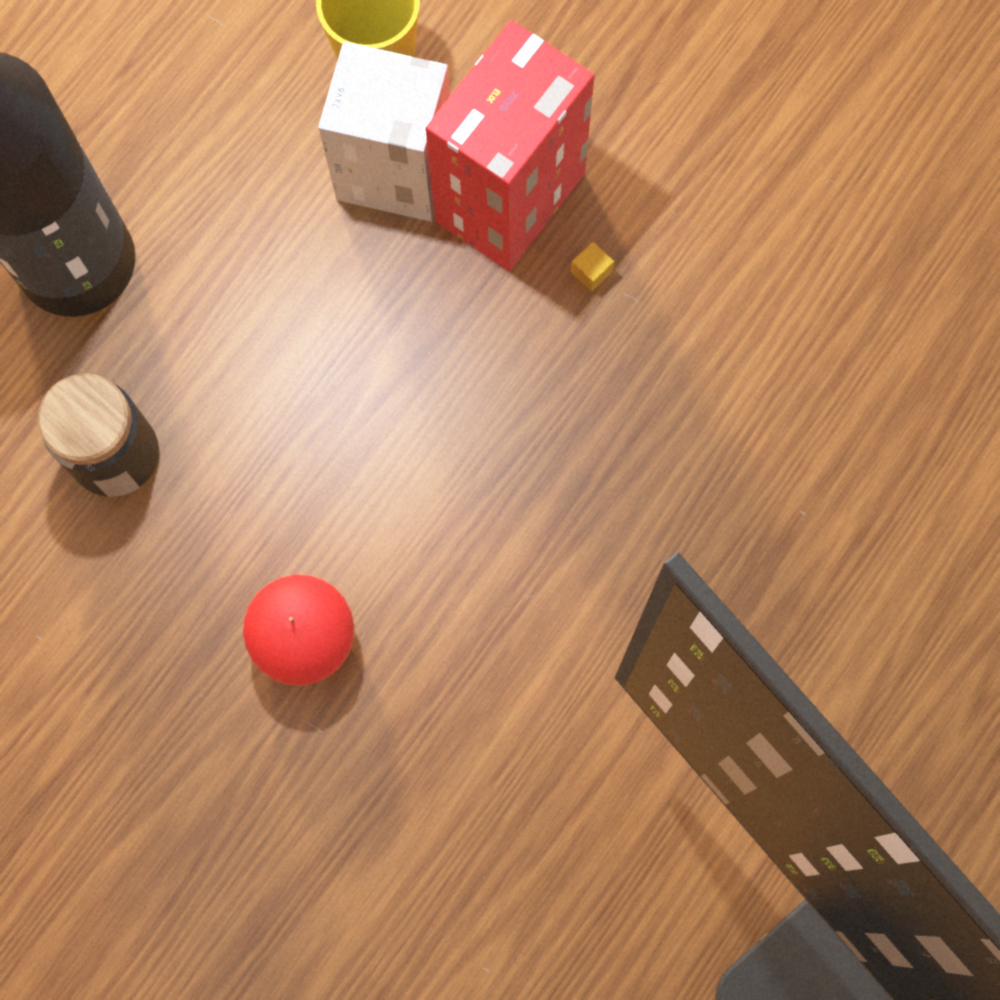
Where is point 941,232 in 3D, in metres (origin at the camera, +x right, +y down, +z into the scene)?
(0.322, -0.195, 1.269)

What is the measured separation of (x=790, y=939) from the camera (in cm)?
114.5

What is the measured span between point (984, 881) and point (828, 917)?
0.187 m

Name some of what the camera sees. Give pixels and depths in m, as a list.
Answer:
- jar (98, 435): 1.136 m
- box (510, 144): 1.117 m

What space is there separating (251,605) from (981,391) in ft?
1.758

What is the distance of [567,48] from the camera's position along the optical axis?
1.306 meters

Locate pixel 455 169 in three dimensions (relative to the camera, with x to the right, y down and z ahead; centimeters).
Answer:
(-2.9, -21.9, 115.2)

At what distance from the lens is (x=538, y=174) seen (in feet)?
3.813

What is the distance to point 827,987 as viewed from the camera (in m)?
1.138

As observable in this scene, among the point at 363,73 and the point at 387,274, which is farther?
the point at 387,274

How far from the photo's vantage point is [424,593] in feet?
3.970

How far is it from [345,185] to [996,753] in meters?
0.602

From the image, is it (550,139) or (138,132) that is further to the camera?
(138,132)

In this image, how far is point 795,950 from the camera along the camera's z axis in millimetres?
1143

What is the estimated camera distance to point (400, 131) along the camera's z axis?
1.159 metres

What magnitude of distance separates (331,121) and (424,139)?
0.064m

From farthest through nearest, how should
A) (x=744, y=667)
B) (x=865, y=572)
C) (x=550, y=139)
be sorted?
(x=865, y=572) → (x=550, y=139) → (x=744, y=667)

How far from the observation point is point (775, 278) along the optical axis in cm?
126.2
